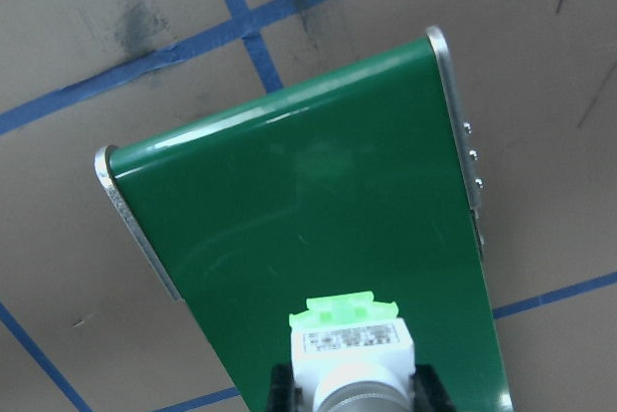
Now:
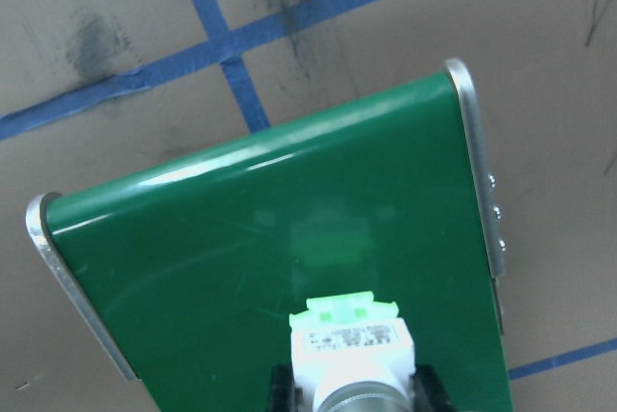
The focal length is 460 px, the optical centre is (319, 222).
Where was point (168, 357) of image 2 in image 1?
[206, 279]
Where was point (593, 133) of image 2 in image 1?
[566, 91]
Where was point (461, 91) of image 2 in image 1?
[438, 51]
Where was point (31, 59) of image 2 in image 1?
[85, 39]
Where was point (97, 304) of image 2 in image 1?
[150, 234]
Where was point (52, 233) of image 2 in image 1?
[115, 177]
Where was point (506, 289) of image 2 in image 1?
[494, 233]
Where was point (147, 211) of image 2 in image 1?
[189, 156]
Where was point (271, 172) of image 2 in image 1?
[287, 122]
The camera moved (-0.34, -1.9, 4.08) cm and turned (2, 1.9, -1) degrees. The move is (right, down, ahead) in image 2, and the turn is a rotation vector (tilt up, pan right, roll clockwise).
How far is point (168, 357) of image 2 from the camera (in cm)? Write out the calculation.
In image 1: (206, 279)
Lens distortion: small
Corrected for the turn = (206, 279) rotated by (-2, -1.9, 1) degrees = (188, 294)
Parallax in y = 294 - 357 = -63 px
Pixels from centre = 294 - 222 = 72 px
Depth = (focal length · move down - pixels from centre · move ahead) / parallax = (460 · (-1.9) - 72 · 4.08) / (-63) = (-874 - 293.76) / (-63) = -1167.76 / (-63) = 18.5 cm
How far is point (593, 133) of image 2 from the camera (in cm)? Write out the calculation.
In image 1: (566, 91)
Lens distortion: small
Corrected for the turn = (566, 91) rotated by (-2, -1.9, 1) degrees = (547, 114)
Parallax in x = 547 - 593 = -46 px
Pixels from centre = 547 - 319 = 228 px
Depth = (focal length · move right - pixels from centre · move ahead) / parallax = (460 · (-0.34) - 228 · 4.08) / (-46) = (-156.4 - 930.24) / (-46) = -1086.64 / (-46) = 23.6 cm
